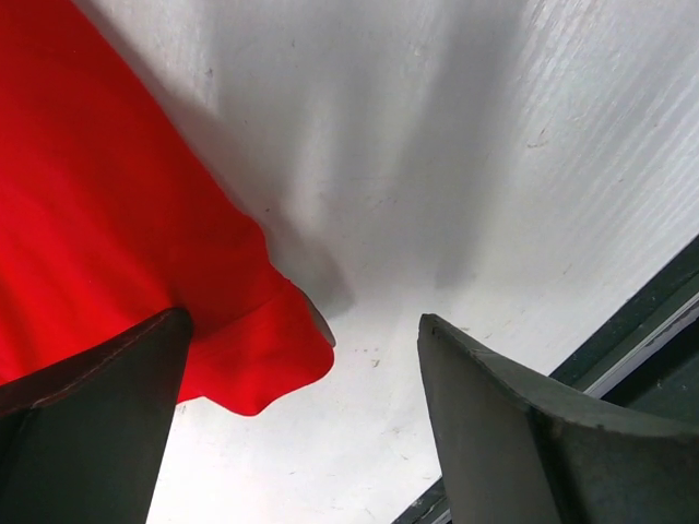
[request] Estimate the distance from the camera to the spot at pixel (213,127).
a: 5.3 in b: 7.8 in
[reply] a: 5.3 in
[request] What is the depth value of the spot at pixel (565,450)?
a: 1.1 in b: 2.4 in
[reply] b: 2.4 in
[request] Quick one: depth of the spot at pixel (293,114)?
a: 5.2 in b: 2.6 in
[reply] a: 5.2 in
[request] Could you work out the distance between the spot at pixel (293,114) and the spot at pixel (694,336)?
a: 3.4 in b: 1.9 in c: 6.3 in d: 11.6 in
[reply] c: 6.3 in
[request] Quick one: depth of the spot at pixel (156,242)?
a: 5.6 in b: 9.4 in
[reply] a: 5.6 in
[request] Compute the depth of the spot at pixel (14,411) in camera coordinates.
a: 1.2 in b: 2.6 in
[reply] b: 2.6 in
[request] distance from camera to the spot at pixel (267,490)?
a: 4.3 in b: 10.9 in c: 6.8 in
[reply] b: 10.9 in
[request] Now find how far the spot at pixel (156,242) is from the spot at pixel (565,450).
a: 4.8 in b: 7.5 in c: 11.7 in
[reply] a: 4.8 in
